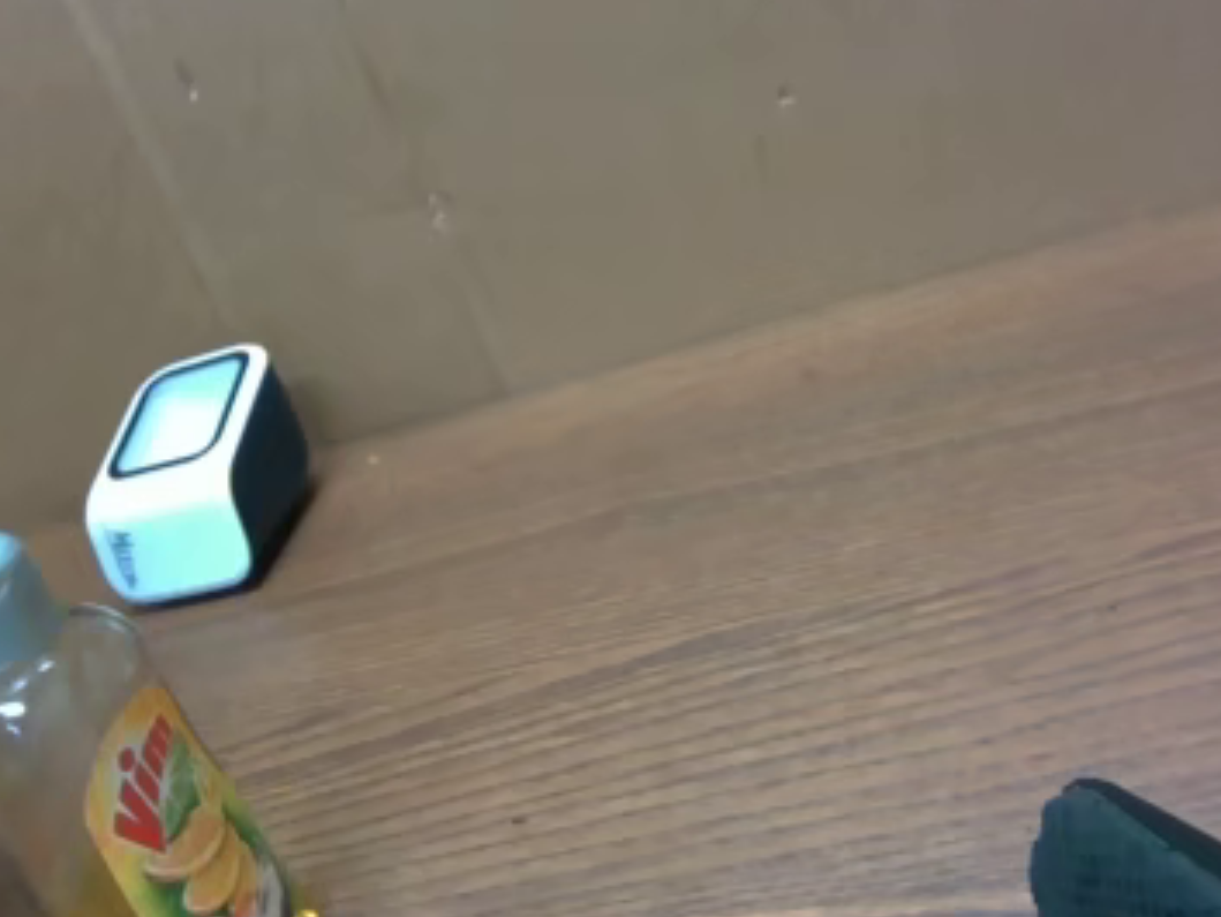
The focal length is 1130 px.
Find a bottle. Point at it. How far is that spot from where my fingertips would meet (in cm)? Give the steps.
Where the fingertips would meet: pixel (499, 832), depth: about 9.5 cm
Bottle: pixel (115, 818), depth: about 28.0 cm
Ahead = object depth - fingertip depth = 28.0 - 9.5 = 18.5 cm
Right of the fingertips: about -9.7 cm
Down from the fingertips: about 6.5 cm
Total distance = sqrt(ahead^2 + right^2 + down^2) = sqrt(18.5^2 + (-9.7)^2 + 6.5^2) = 21.9 cm
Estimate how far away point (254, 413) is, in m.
0.586
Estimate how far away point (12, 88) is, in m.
0.626
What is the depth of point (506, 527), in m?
0.527
